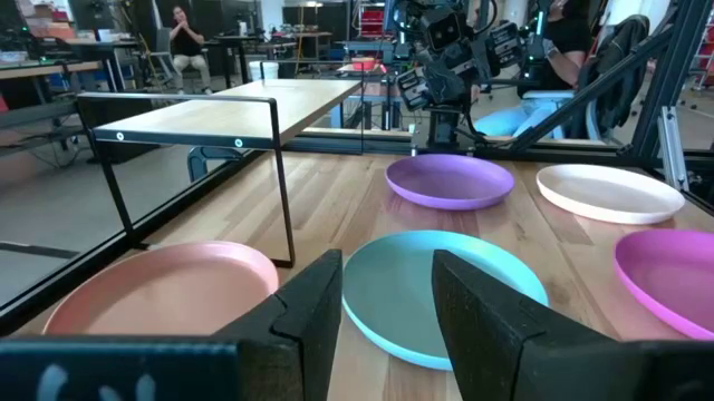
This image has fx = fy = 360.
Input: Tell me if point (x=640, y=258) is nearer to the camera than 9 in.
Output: no
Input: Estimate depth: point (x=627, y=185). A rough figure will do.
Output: about 23 in
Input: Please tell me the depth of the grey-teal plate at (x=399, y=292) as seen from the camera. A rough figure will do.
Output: about 14 in
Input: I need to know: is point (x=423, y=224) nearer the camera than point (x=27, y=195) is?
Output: yes
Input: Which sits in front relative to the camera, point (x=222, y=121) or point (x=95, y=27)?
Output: point (x=222, y=121)
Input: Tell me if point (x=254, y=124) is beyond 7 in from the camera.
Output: yes
